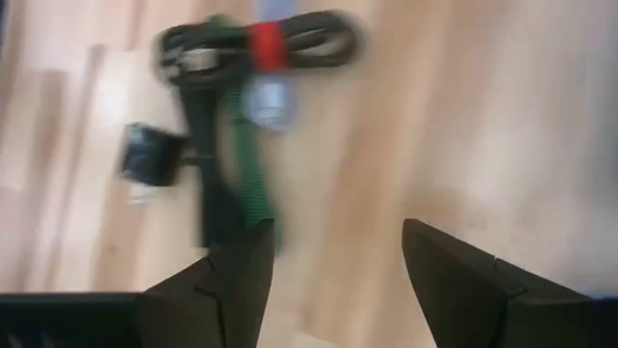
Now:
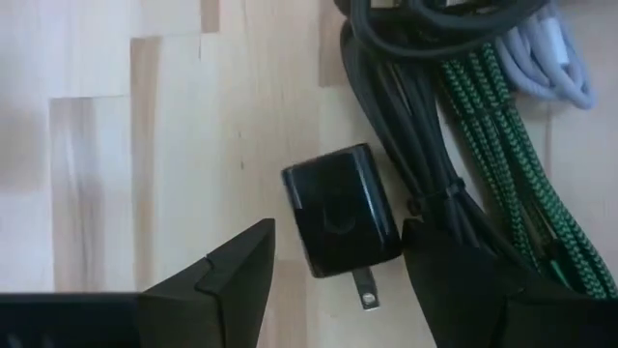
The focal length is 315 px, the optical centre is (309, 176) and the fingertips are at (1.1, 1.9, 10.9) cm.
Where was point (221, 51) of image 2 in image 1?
[132, 63]
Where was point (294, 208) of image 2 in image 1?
[132, 142]
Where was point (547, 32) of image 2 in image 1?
[265, 90]
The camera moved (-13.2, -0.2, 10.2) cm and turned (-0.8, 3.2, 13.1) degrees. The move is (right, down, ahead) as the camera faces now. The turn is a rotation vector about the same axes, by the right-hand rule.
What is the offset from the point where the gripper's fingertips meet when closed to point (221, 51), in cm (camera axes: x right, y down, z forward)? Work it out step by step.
In image 1: (132, 63)
Lens distortion: small
Corrected for the turn = (132, 63) rotated by (0.8, -3.2, -13.1) degrees = (85, 101)
Parallax in x = 85 − 221 = -136 px
Pixels from centre = 85 − 309 = -224 px
Depth = (focal length × move right − pixels from centre × move ahead) ÷ parallax = (315 × (-13.2) − (-224) × 10.2) ÷ (-136) = (-4158 − (-2284.8)) ÷ (-136) = -1873.2 ÷ (-136) = 13.8 cm
Right of the camera = (x − centre x) × depth ÷ focal length = (221 − 309) × 13.8 ÷ 315 = -3.9 cm
Down from the camera = (y − centre y) × depth ÷ focal length = (51 − 176) × 13.8 ÷ 315 = -5.5 cm
From the fingertips = (right, down, depth) − fingertips = (-3.9, -5.5, 13.8) − (1.1, 1.9, 10.9) = (-5.0, -7.4, 2.9) cm
Would closing now pinch that exact spot? no
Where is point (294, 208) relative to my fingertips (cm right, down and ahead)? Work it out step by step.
In image 1: (132, 142)
Lens distortion: small
Corrected for the turn = (132, 142) rotated by (0.8, -3.2, -13.1) degrees = (104, 181)
Parallax in x = 104 − 294 = -190 px
Pixels from centre = 104 − 309 = -205 px
Depth = (focal length × move right − pixels from centre × move ahead) ÷ parallax = (315 × (-13.2) − (-205) × 10.2) ÷ (-190) = (-4158 − (-2091)) ÷ (-190) = -2067 ÷ (-190) = 10.9 cm
Right of the camera = (x − centre x) × depth ÷ focal length = (294 − 309) × 10.9 ÷ 315 = -0.5 cm
Down from the camera = (y − centre y) × depth ÷ focal length = (208 − 176) × 10.9 ÷ 315 = 1.1 cm
From the fingertips = (right, down, depth) − fingertips = (-0.5, 1.1, 10.9) − (1.1, 1.9, 10.9) = (-1.6, -0.8, 0.0) cm
Would closing now pinch that exact spot? yes
